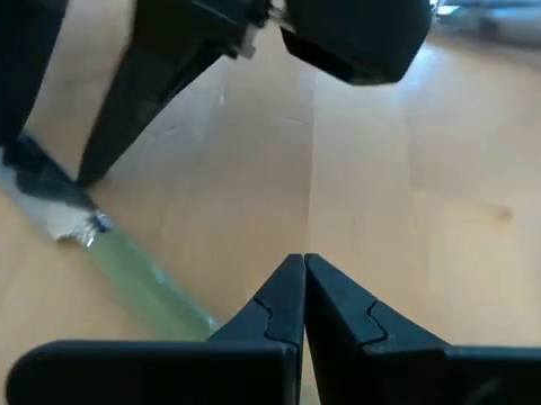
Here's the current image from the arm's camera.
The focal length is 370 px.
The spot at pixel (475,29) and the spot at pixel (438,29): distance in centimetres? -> 2.9 centimetres.
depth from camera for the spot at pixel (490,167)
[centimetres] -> 18.7 centimetres.
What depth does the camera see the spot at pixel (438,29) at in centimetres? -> 25.0 centimetres.
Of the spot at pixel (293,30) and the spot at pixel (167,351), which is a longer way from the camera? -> The spot at pixel (293,30).
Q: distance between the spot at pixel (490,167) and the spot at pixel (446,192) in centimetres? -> 3.6 centimetres.
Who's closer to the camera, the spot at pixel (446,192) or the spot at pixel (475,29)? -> The spot at pixel (446,192).
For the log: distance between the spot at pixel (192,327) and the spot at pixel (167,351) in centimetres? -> 8.6 centimetres.
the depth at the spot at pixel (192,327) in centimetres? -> 11.6 centimetres.
